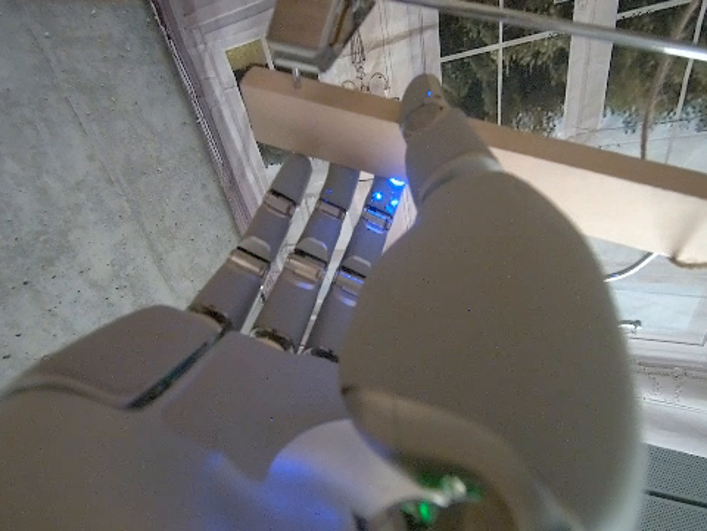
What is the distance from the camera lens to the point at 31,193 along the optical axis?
0.46 metres

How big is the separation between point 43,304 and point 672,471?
1.78m

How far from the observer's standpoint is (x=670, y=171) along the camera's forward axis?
0.372 ft

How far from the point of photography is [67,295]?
1.645ft

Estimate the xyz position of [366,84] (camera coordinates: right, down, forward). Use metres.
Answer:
(0.019, -0.254, 0.509)

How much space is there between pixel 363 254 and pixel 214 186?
0.73 meters

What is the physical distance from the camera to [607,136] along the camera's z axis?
0.43m

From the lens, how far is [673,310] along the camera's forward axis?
49.5cm

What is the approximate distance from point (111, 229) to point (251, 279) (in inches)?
23.20

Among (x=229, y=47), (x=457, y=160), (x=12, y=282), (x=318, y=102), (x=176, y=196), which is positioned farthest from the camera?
(x=176, y=196)

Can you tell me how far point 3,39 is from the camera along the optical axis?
0.44 m

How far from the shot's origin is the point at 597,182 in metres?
0.12

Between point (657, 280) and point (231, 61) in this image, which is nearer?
point (657, 280)

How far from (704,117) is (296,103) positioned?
1.656ft

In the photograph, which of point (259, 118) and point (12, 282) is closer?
point (259, 118)

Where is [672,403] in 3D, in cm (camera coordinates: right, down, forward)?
(54.6, 21.9, 55.9)

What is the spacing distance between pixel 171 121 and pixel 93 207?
0.748 ft

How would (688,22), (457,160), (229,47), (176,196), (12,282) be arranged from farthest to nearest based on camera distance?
(176,196), (229,47), (12,282), (688,22), (457,160)

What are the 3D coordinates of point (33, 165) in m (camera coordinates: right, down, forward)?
(-0.455, -0.130, 0.465)

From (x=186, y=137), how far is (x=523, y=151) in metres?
0.74

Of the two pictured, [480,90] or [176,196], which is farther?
[176,196]

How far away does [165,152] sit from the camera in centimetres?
65.3

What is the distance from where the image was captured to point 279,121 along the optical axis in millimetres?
144
